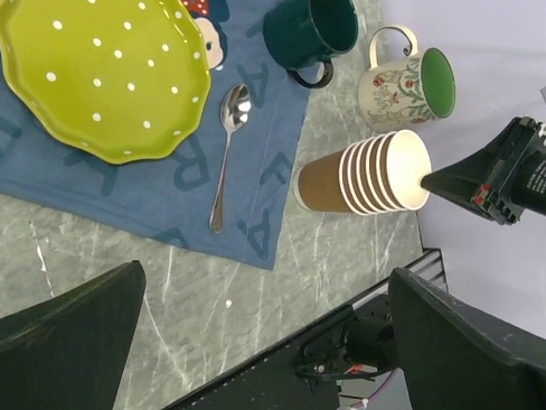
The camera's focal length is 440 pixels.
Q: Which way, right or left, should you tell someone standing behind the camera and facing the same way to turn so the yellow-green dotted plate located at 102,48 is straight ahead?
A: left
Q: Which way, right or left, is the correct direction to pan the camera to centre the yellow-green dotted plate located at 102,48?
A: left
